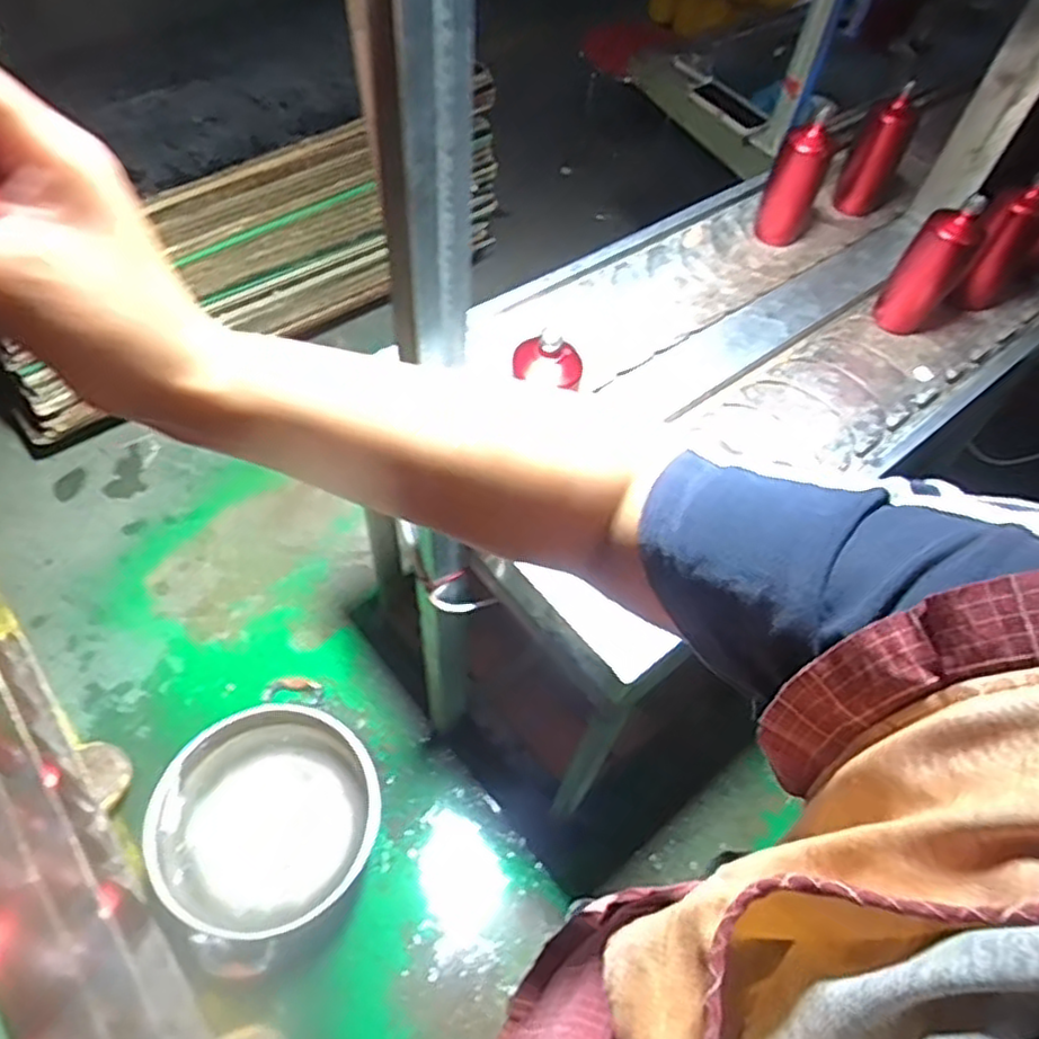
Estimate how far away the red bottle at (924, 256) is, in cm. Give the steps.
Endpoints: (979, 194), (887, 332)
Physical size ≈ 24.9 cm
Size in the image = √((979 − 887)² + (332 − 194)²) = 166 px
Focal length ≈ 770 px
Depth = focal length × physical size ÷ size in the image = 770 × 24.9 ÷ 166 = 115.5 cm
